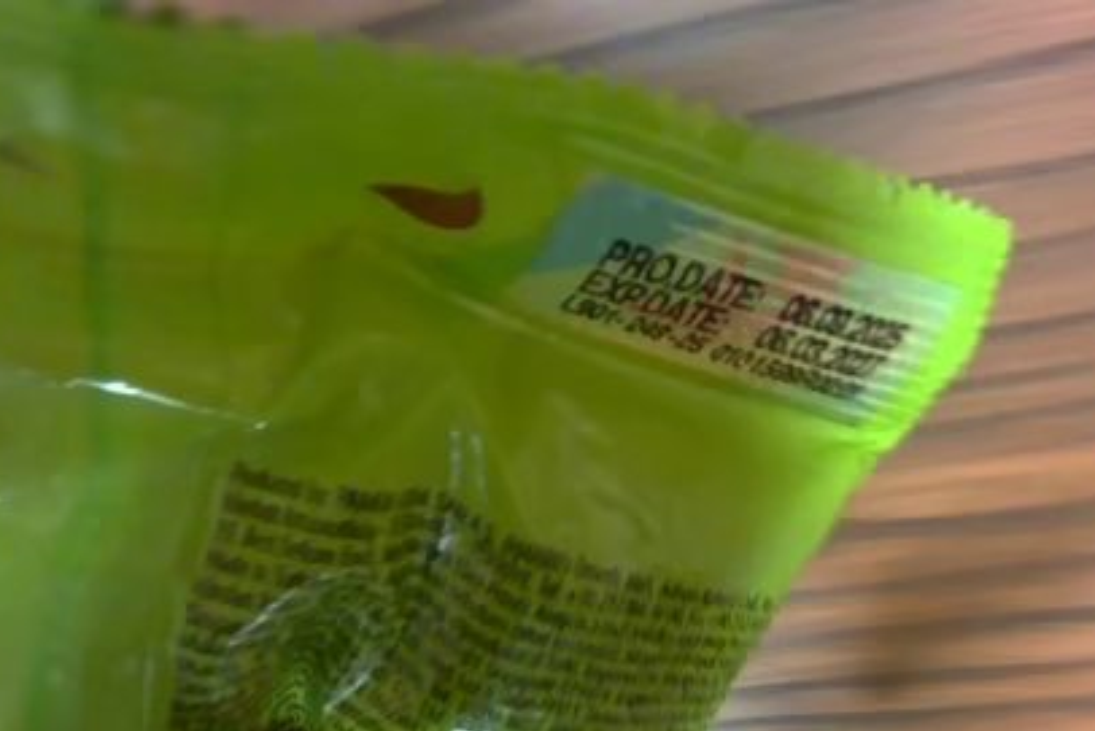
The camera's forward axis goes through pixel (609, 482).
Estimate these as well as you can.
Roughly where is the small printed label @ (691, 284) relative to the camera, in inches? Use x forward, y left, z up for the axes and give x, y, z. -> (3.3, -0.3, 0.7)
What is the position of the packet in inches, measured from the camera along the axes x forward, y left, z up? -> (3.3, 1.0, 0.4)
